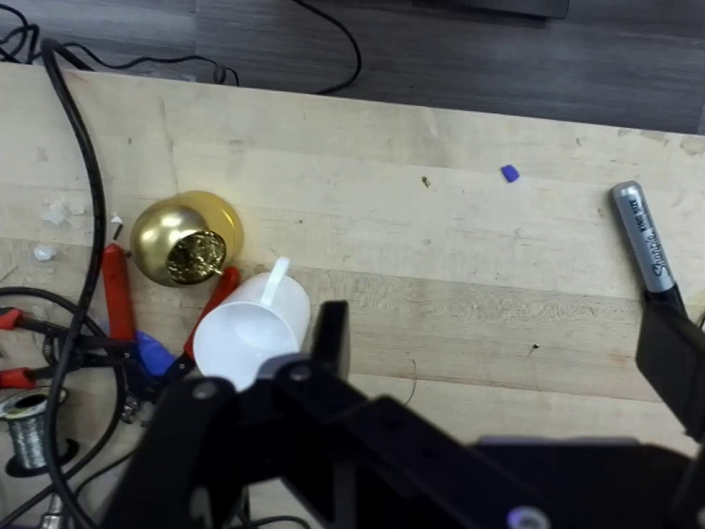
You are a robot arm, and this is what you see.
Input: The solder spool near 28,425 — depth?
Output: 45.9 centimeters
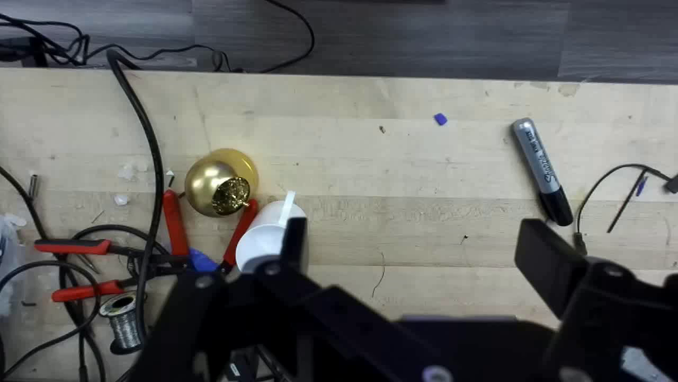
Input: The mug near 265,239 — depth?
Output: 39.2 centimeters
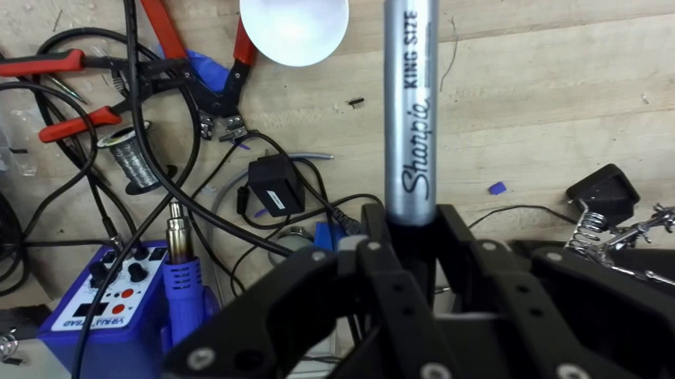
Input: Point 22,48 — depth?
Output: 35.7 centimeters
